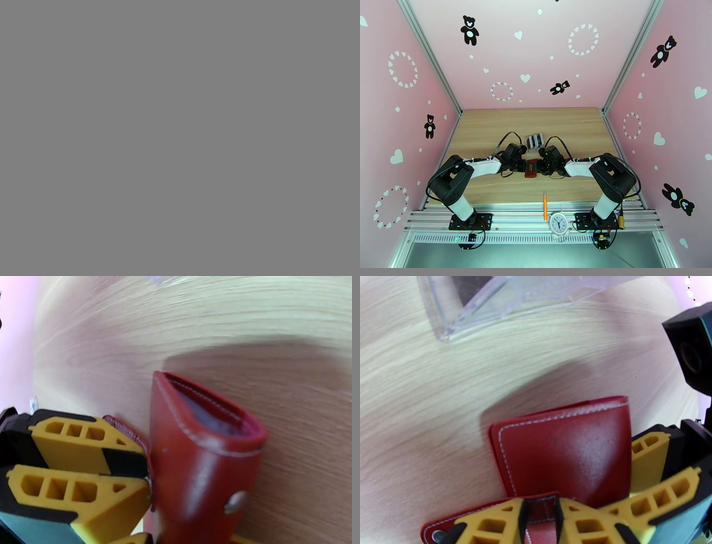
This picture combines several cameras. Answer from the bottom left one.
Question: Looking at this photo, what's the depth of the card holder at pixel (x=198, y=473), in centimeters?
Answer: about 5.0 centimeters

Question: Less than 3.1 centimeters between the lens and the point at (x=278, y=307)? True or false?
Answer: false

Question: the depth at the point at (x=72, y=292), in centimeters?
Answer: about 21.2 centimeters

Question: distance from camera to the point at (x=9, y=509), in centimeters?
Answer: about 6.2 centimeters

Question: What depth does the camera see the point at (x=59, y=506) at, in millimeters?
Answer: about 72 millimeters

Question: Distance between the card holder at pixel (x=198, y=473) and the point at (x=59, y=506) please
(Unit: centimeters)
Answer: about 5.7 centimeters

